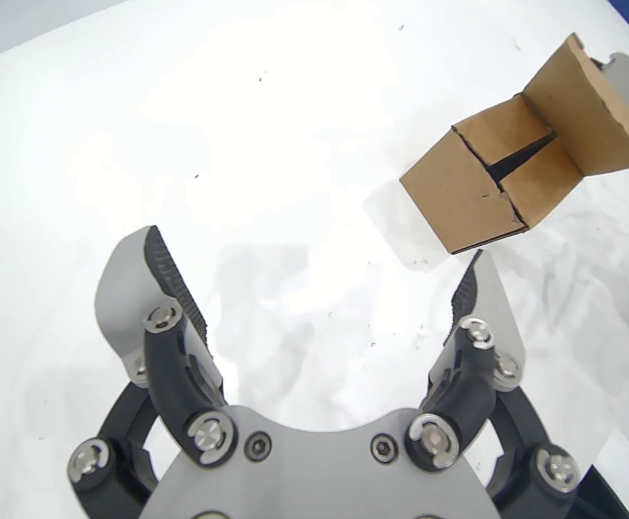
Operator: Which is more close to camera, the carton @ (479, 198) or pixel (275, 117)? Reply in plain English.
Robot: Pretty sure it's the carton @ (479, 198).
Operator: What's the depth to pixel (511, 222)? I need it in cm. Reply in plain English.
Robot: That's 19.2cm.
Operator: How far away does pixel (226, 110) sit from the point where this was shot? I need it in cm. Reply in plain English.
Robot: 24.9cm or so.
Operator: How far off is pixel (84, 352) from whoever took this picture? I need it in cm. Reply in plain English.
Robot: The camera is 19.7cm from pixel (84, 352).
